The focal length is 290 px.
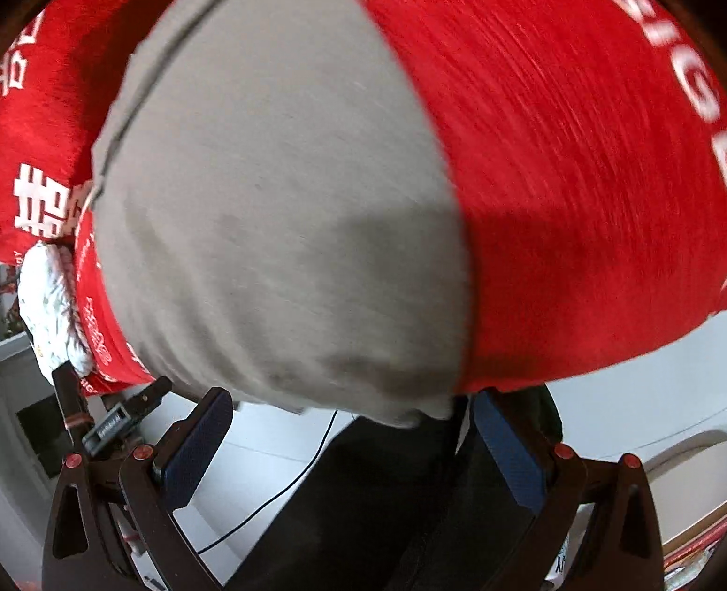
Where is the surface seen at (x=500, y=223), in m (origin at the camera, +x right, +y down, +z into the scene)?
(0.044, -0.023, 0.084)

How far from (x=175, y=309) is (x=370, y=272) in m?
0.14

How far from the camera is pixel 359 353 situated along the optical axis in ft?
0.40

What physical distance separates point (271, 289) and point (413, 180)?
7.5cm

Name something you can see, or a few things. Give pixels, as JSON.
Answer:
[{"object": "red cloth", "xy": [594, 175]}, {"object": "black cable", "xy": [293, 483]}]

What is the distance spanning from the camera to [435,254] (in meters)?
0.09

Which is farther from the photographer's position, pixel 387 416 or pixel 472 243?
pixel 387 416

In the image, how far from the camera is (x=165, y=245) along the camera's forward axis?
5.79 inches

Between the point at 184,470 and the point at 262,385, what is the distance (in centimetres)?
9.8

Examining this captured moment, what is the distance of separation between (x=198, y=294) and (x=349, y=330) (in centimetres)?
9.3

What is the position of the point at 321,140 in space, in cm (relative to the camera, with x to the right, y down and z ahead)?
(-1.4, -5.4, 8.9)

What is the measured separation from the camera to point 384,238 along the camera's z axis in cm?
9.6

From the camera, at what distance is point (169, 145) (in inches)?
4.98

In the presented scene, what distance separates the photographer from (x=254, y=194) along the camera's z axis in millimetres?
107

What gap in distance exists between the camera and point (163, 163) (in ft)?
0.43

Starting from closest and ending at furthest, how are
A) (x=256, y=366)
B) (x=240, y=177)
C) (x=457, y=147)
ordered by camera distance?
(x=457, y=147)
(x=240, y=177)
(x=256, y=366)

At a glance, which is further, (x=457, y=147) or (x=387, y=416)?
(x=387, y=416)

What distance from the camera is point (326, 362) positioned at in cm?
13.3
